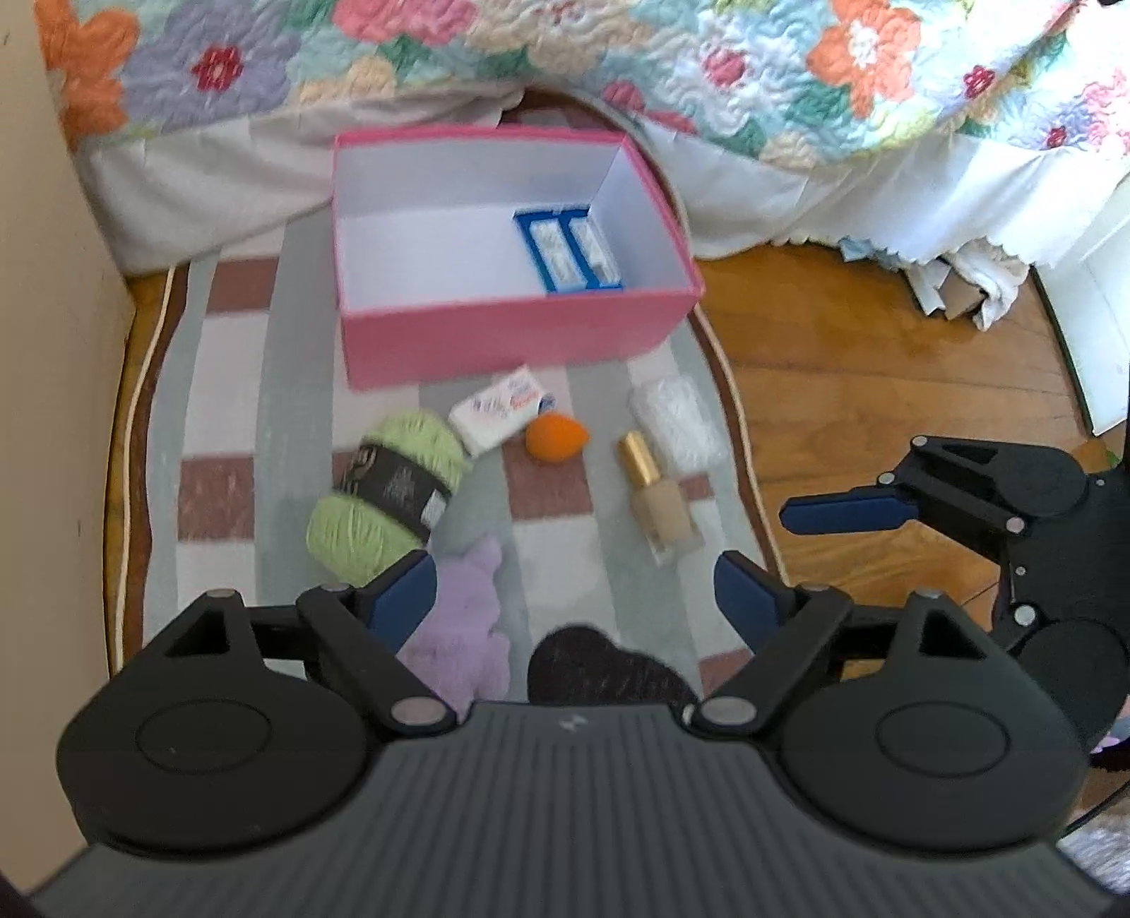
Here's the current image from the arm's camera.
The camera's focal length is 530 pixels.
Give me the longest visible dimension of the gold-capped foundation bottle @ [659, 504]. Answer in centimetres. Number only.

10.5

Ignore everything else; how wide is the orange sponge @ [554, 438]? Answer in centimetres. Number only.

4.6

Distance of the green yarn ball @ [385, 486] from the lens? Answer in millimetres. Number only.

302

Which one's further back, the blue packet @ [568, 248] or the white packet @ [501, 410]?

blue packet

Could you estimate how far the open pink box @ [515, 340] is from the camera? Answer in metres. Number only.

0.396

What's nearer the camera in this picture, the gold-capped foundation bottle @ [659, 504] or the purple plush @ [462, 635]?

purple plush

